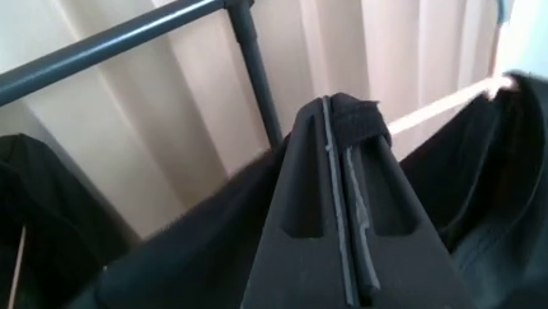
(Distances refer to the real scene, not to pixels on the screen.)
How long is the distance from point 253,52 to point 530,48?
995 mm

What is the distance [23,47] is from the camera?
22.14 inches

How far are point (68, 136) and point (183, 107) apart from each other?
0.182 metres

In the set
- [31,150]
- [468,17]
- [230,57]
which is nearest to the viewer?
[31,150]

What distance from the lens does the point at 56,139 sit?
0.636 metres

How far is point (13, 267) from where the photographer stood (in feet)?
1.556

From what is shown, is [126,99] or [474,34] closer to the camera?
[126,99]

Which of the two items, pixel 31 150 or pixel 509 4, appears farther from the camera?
pixel 509 4

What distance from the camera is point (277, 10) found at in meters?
0.691

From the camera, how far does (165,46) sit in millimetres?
636

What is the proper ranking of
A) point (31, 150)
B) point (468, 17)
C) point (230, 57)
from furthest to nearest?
point (468, 17), point (230, 57), point (31, 150)

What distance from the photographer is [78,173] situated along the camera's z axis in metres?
0.686

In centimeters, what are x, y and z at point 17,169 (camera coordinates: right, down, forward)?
(-29.3, 1.7, 49.0)

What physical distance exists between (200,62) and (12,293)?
40.1cm

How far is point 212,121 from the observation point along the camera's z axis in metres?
0.762

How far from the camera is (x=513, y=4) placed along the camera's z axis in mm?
944

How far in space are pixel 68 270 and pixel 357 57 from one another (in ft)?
2.030

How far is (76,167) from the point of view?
2.232ft

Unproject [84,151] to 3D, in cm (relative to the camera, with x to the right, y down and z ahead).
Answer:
(-29.9, -0.5, 67.2)

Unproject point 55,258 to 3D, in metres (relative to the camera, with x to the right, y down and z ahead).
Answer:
(-0.248, 0.118, 0.491)

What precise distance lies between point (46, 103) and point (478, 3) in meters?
0.885

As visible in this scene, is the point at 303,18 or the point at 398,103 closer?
the point at 303,18
